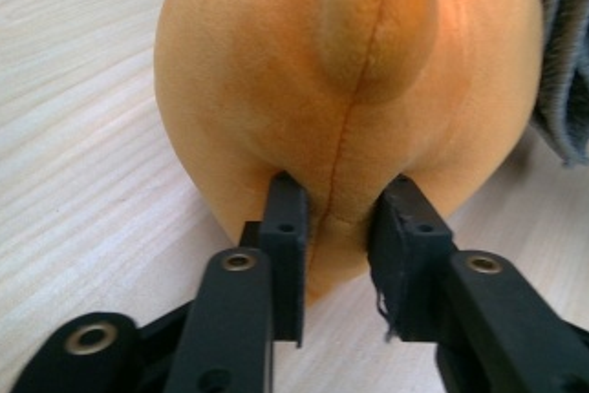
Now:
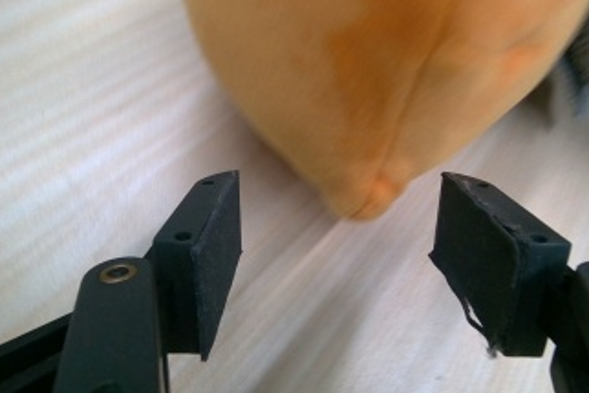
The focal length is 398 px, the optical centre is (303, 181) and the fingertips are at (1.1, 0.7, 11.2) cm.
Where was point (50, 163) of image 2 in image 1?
[63, 255]
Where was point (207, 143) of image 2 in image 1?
[199, 227]
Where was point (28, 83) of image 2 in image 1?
[45, 181]
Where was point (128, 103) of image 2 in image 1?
[129, 195]
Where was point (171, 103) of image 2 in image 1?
[167, 191]
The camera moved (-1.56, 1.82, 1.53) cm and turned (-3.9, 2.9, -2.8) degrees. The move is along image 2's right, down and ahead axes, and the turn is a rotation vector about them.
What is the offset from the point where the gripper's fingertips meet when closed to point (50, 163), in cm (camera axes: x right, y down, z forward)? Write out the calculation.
In image 1: (63, 255)
Lens distortion: small
Corrected for the turn = (63, 255) rotated by (3.9, -2.9, 2.8) degrees = (34, 217)
Parallax in y = 217 - 163 = 54 px
Pixels from centre = 217 - 181 = 36 px
Depth = (focal length · move down - pixels from centre · move ahead) / parallax = (398 · 1.82 - 36 · 1.53) / 54 = (724.36 - 55.08) / 54 = 669.28 / 54 = 12.4 cm
Right of the camera = (x - centre x) · depth / focal length = (50 - 303) · 12.4 / 398 = -7.9 cm
Down from the camera = (y - centre y) · depth / focal length = (163 - 181) · 12.4 / 398 = -0.6 cm
From the fingertips = (right, down, depth) - fingertips = (-7.9, -0.6, 12.4) - (1.1, 0.7, 11.2) = (-9.0, -1.3, 1.2) cm
Between the fingers? no
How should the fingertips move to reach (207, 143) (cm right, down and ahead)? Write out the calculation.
In image 1: (199, 227)
Lens distortion: small
Corrected for the turn = (199, 227) rotated by (3.9, -2.9, 2.8) degrees = (176, 195)
Parallax in y = 195 - 143 = 52 px
Pixels from centre = 195 - 181 = 14 px
Depth = (focal length · move down - pixels from centre · move ahead) / parallax = (398 · 1.82 - 14 · 1.53) / 52 = (724.36 - 21.42) / 52 = 702.94 / 52 = 13.5 cm
Right of the camera = (x - centre x) · depth / focal length = (207 - 303) · 13.5 / 398 = -3.3 cm
Down from the camera = (y - centre y) · depth / focal length = (143 - 181) · 13.5 / 398 = -1.3 cm
From the fingertips = (right, down, depth) - fingertips = (-3.3, -1.3, 13.5) - (1.1, 0.7, 11.2) = (-4.4, -2.0, 2.3) cm
Between the fingers? no
